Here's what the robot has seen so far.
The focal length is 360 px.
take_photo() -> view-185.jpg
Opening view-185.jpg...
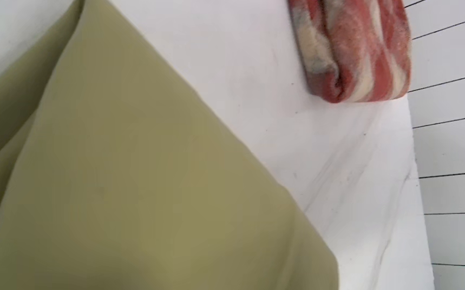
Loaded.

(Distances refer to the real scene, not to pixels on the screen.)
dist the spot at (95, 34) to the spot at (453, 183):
0.659 m
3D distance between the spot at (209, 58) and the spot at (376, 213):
0.299 m
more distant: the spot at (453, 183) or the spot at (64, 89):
the spot at (453, 183)
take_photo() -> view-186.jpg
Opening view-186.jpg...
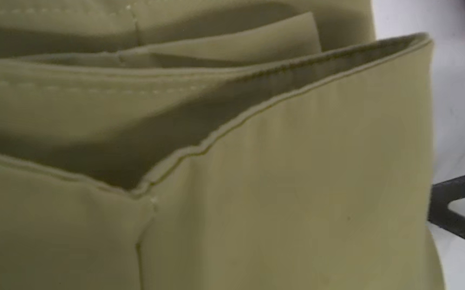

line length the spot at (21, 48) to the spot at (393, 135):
0.120 m
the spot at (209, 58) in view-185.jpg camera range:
0.224 m
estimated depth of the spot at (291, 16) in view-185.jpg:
0.317 m
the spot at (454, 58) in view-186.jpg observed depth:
0.250 m
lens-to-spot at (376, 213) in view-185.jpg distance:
0.430 m
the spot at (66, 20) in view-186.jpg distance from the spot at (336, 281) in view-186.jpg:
0.113 m
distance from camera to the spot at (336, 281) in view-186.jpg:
0.127 m
